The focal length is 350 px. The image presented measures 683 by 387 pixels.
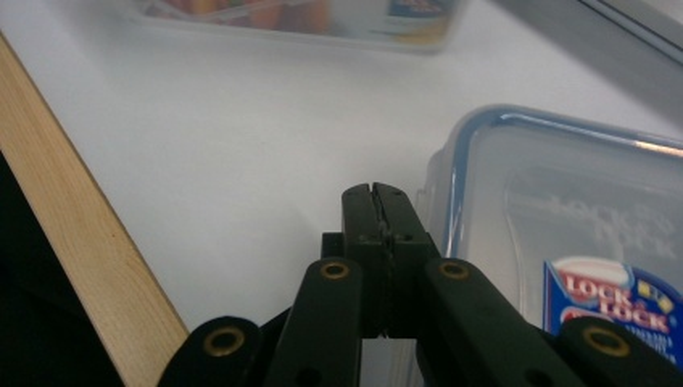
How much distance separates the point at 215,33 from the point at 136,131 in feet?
0.225

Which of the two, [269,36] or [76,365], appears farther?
[269,36]

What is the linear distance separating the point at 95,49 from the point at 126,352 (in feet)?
0.491

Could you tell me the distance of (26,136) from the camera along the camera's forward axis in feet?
0.522

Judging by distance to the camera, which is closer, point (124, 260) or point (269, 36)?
point (124, 260)

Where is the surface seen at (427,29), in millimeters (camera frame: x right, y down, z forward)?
(48, -91, 194)

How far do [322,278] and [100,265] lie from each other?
0.374ft

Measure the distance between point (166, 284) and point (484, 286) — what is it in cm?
11.7

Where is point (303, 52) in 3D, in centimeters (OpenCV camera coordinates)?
(-2.0, -7.4, 18.3)

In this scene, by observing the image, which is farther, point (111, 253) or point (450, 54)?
point (450, 54)

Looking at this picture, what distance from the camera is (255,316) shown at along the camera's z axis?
13.1 cm

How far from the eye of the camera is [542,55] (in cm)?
18.9

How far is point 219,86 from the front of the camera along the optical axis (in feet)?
0.566

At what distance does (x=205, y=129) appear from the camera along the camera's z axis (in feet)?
0.532

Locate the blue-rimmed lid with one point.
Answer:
(562, 234)

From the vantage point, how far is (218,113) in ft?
0.544

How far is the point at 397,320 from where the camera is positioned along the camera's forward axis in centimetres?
7.7

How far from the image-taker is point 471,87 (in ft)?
0.586
